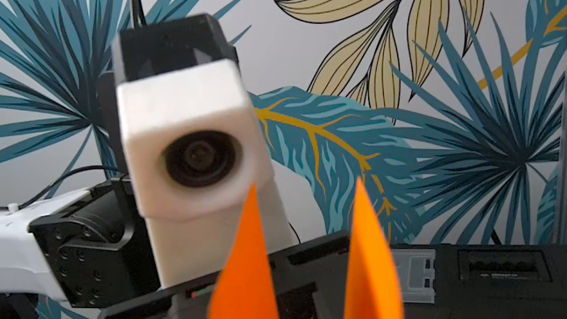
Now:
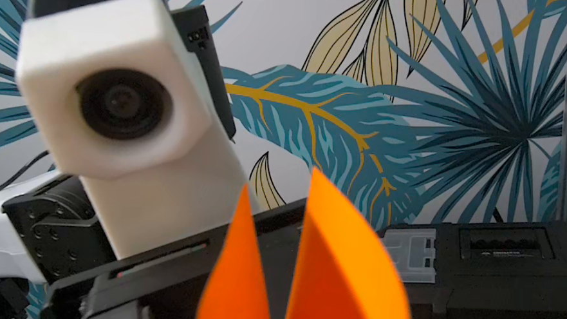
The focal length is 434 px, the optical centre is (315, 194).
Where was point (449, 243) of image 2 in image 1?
[448, 264]
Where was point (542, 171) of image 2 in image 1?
[540, 195]
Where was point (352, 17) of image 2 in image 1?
[356, 42]
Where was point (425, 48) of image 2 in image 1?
[426, 73]
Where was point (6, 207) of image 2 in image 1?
[32, 227]
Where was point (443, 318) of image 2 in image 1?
out of view
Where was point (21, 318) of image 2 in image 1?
out of view
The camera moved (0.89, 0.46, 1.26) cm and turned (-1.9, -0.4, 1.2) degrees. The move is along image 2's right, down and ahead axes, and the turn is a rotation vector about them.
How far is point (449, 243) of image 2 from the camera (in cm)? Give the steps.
In image 1: (448, 264)
Lens distortion: small
With the camera's turn undone = (448, 264) rotated by (1.9, 0.4, -1.2) degrees = (452, 247)
Shift in y = 247 − 243 = 4 px, too small to triangulate
Estimated depth ≈ 66.8 cm
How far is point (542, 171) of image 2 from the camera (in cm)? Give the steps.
In image 1: (540, 195)
Lens distortion: small
With the camera's turn undone = (540, 195) rotated by (1.9, 0.4, -1.2) degrees = (544, 176)
Shift in y = 176 − 171 = 5 px, too small to triangulate
Estimated depth ≈ 79.2 cm
